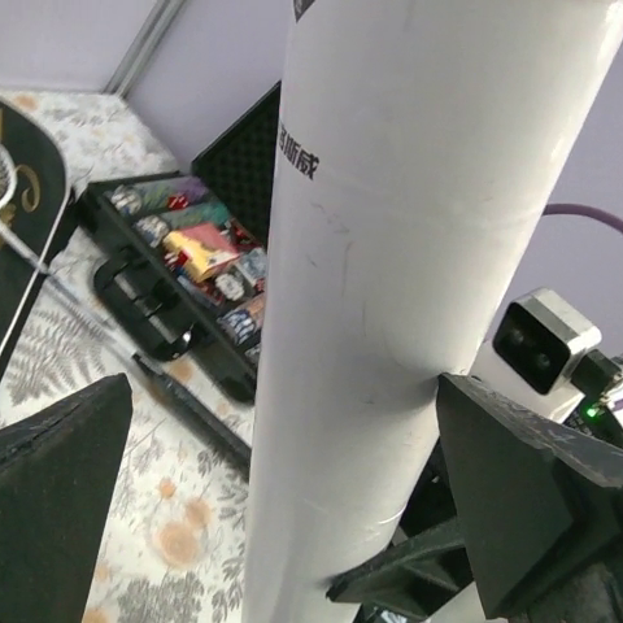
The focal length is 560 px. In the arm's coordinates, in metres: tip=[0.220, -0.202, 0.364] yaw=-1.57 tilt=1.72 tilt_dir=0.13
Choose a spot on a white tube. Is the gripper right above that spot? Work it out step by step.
White tube: at (440, 90)
Going straight down, the gripper lands at: (284, 387)
Offset right in the picture ≈ -0.025 m (measured parallel to the ground, though from here the point appears right of the landing spot)
Offset up in the picture ≈ -0.001 m
Picture right, in the arm's axes = (cos(yaw), sin(yaw)) = (cos(-1.57), sin(-1.57)) = (0.001, -1.000)
Picture up, in the arm's axes = (-sin(yaw), cos(yaw)) = (1.000, 0.001)
Move = offset right * picture right + offset up * picture up = -0.025 * (0.001, -1.000) + (-0.001) * (1.000, 0.001) = (-0.001, 0.025) m
Goal = tip + move = (0.220, -0.202) + (-0.001, 0.025) = (0.219, -0.177) m
Distance to move = sqrt((-0.001)^2 + 0.025^2) = 0.025 m
Lined up (within 0.02 m)? 0.025 >= 0.02, so no
